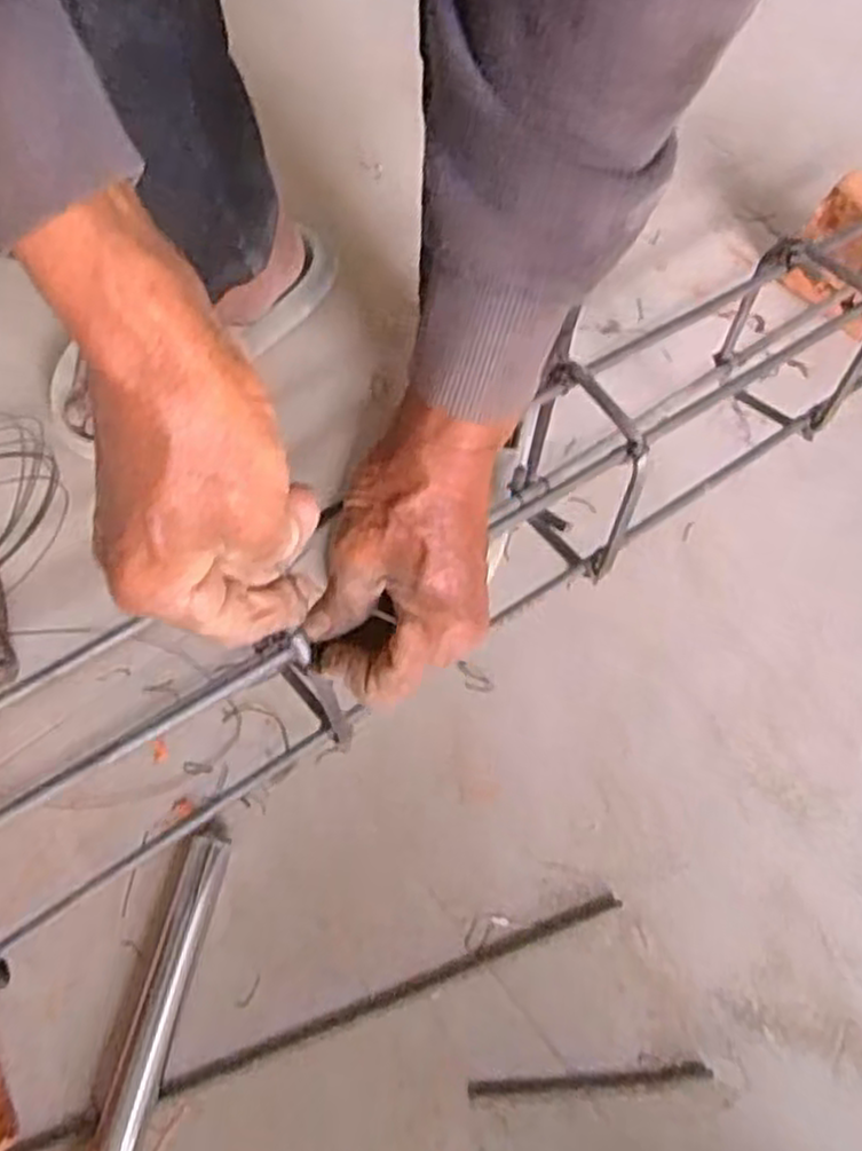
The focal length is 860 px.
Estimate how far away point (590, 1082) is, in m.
0.493
